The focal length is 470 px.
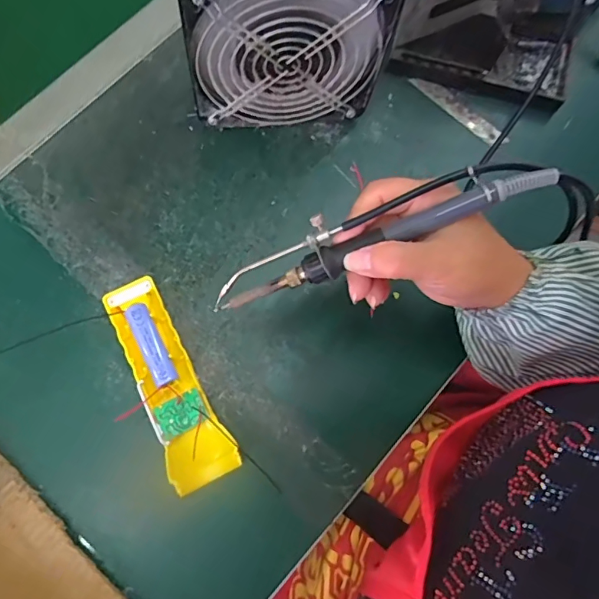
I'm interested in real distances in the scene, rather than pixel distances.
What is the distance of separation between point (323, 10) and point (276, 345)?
0.239 m

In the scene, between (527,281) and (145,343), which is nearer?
(527,281)

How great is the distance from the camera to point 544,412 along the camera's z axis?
29.1cm

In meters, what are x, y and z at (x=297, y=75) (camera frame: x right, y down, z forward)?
(-0.003, -0.174, 0.366)

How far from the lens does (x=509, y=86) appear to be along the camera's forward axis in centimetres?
45.5

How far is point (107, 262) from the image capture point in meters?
0.379

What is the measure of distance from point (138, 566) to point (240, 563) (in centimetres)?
7.4

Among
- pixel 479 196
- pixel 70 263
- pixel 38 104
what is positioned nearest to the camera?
pixel 479 196

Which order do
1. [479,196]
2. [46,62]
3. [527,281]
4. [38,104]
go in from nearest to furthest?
[479,196], [527,281], [38,104], [46,62]

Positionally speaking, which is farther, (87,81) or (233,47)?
(87,81)

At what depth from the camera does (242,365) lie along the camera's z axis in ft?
1.211

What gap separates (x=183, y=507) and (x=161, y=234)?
0.218m

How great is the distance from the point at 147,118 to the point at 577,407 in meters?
0.393

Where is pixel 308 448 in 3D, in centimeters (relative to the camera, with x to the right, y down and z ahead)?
(0.5, 11.3, 36.0)

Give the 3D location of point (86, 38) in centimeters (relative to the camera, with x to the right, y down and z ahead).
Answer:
(-52.9, -64.8, 111.4)

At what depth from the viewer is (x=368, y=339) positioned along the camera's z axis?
0.398m

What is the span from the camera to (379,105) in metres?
0.444

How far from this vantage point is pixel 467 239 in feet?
0.948

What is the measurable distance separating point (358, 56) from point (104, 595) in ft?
1.401

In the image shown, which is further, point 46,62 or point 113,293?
point 46,62

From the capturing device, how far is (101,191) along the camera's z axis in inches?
15.55

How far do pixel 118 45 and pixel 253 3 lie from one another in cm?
19.6

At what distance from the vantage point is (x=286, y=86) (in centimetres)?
37.8
